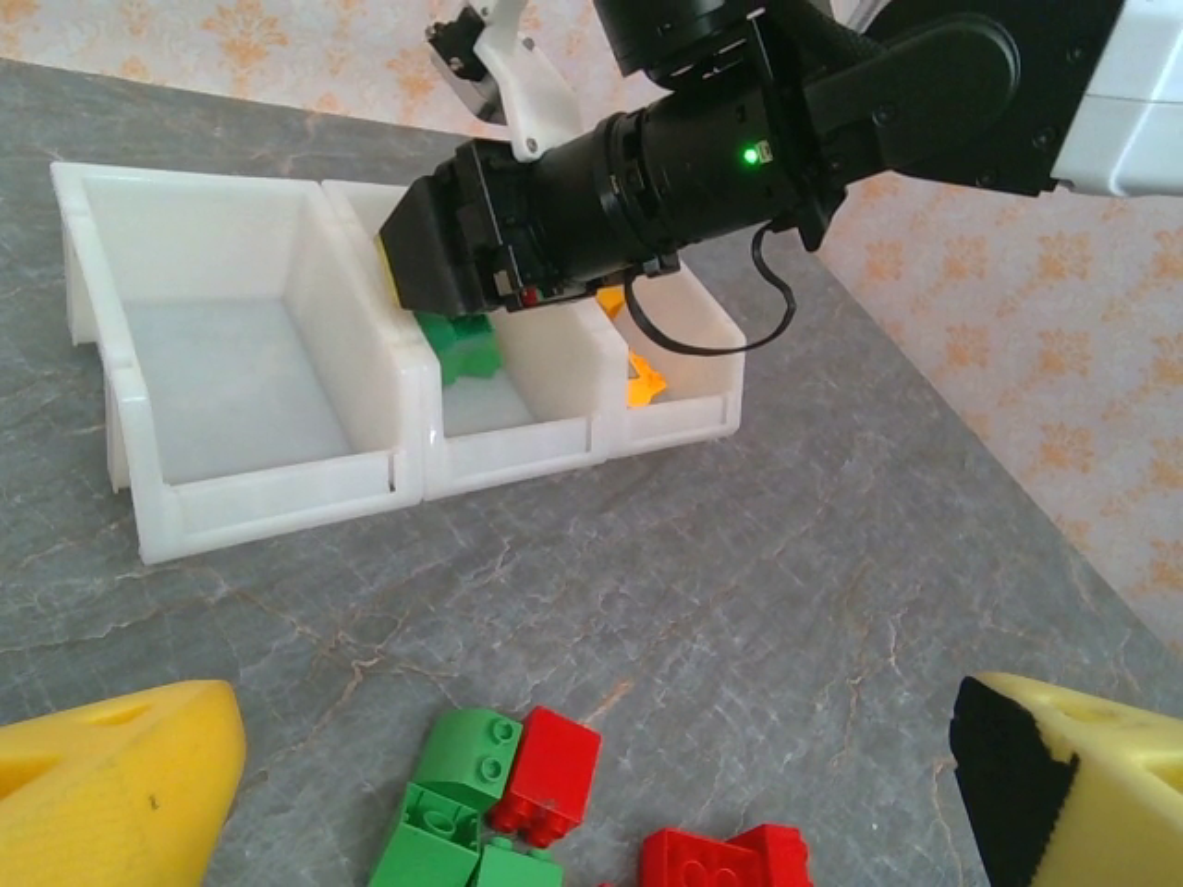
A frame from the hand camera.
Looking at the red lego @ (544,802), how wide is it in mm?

33

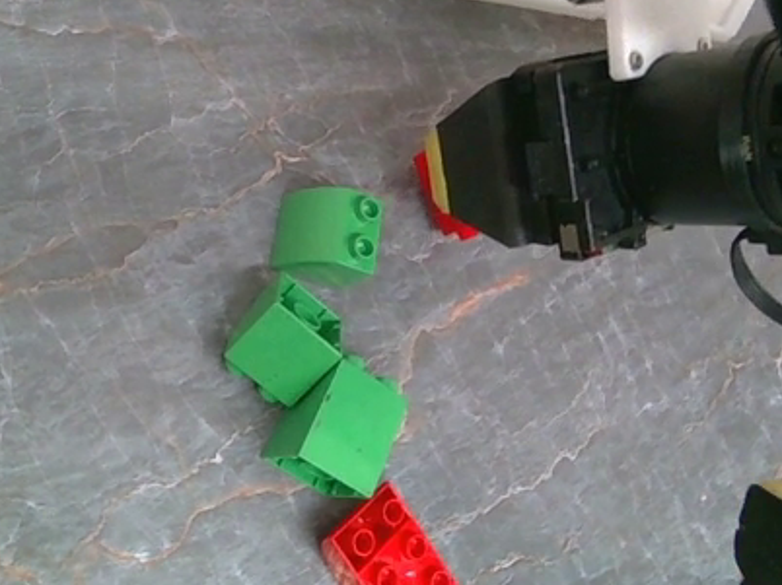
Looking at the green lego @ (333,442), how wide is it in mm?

36

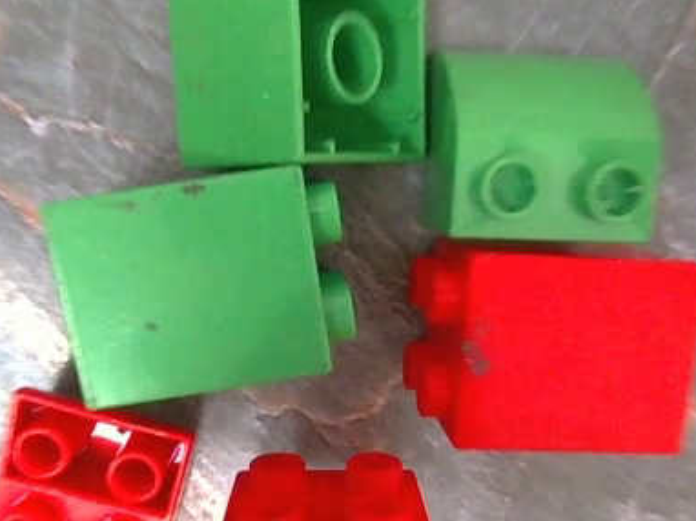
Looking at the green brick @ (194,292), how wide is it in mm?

38

